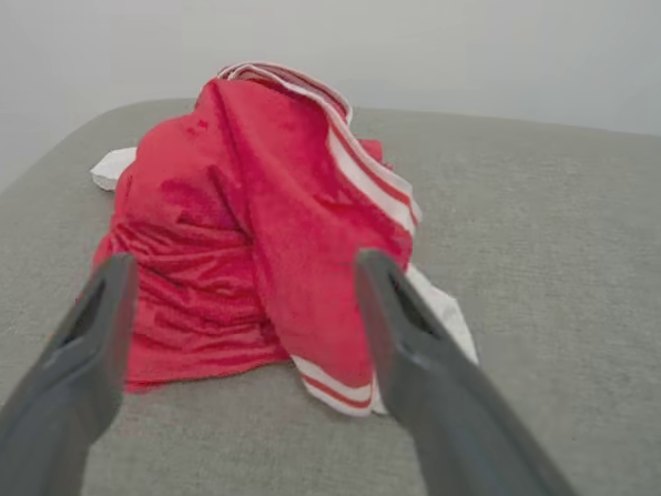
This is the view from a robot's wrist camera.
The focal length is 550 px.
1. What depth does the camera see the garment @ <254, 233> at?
Depth: 24.2 cm.
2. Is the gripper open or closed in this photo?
It is open
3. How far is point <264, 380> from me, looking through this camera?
Somewhere near 24.8 cm.
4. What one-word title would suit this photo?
Crumpled
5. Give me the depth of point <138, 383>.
Roughly 23.7 cm from the viewpoint.
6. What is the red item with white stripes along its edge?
A piece of cloth or clothing
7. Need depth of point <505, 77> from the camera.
It's 59.9 cm away.
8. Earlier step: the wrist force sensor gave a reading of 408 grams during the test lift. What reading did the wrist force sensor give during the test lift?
The wrist force sensor read 408 grams.
